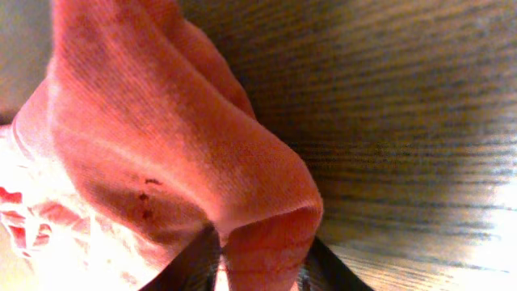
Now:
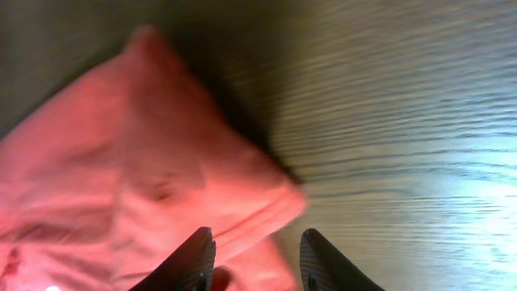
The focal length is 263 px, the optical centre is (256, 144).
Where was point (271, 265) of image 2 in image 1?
out of view
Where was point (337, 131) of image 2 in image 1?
[445, 148]
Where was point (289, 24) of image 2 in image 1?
out of view
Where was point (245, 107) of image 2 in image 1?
[283, 91]
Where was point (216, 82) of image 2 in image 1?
[244, 47]
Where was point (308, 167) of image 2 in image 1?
[374, 203]
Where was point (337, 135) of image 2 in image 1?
[443, 156]
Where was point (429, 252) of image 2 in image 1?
out of view
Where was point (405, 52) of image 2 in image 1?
out of view
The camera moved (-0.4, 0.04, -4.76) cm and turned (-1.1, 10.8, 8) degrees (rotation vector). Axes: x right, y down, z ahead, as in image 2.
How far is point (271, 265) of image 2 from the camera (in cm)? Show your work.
In image 1: out of view, so can't triangulate
Estimated depth: about 17.2 cm
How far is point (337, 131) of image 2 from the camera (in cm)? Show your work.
In image 1: (445, 148)
Lens distortion: small
Corrected for the turn = (445, 148) rotated by (1.1, -10.8, -8) degrees = (377, 122)
Parallax in x = 377 - 337 = 40 px
Pixels from centre = 377 - 256 = 121 px
Depth = (focal length * move right - pixels from centre * move ahead) / parallax = (263 * (-0.4) - 121 * (-4.76)) / 40 = (-105.2 - (-575.96)) / 40 = 470.76 / 40 = 11.8 cm
